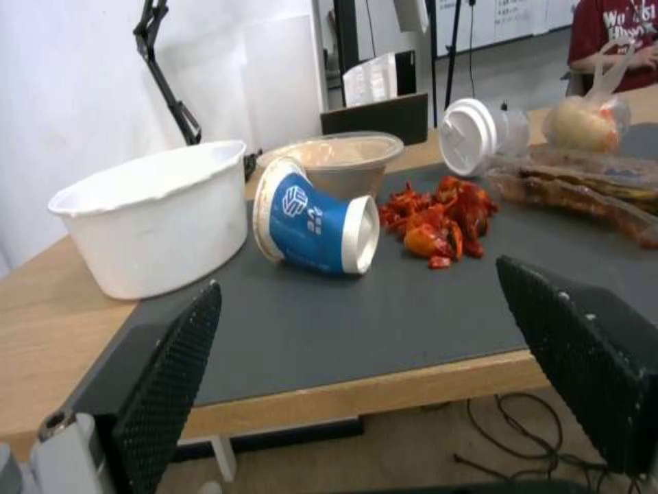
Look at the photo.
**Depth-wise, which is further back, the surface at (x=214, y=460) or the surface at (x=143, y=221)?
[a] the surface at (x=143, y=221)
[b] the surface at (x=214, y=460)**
[b]

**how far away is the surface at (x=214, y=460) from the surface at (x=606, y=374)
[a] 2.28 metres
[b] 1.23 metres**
[b]

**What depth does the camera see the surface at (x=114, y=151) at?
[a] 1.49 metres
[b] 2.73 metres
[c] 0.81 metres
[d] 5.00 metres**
[c]

